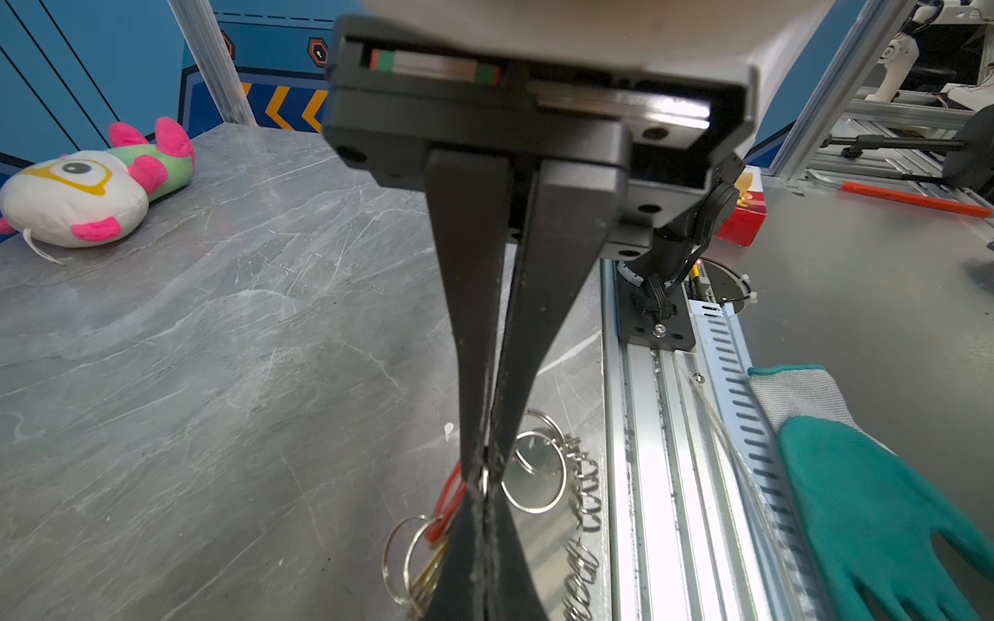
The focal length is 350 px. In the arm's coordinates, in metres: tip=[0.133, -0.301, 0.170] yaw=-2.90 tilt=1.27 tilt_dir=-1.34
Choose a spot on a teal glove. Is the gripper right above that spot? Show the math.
Teal glove: at (875, 512)
Where the gripper would land: (476, 605)
Error right in the picture ≈ 0.259 m
Error up in the picture ≈ 0.039 m
Picture right, in the arm's axes = (cos(yaw), sin(yaw)) = (cos(-2.90), sin(-2.90)) = (-0.971, -0.239)
Picture up, in the arm's axes = (-sin(yaw), cos(yaw)) = (0.239, -0.971)
Move = error right × picture right + error up × picture up = 0.259 × (-0.971, -0.239) + 0.039 × (0.239, -0.971) = (-0.242, -0.100) m
Goal = tip + move = (0.133, -0.301) + (-0.242, -0.100) = (-0.109, -0.401) m
Distance to move = √((-0.242)² + (-0.100)²) = 0.262 m
Lined up (within 0.02 m)? 0.262 ≥ 0.02, so no
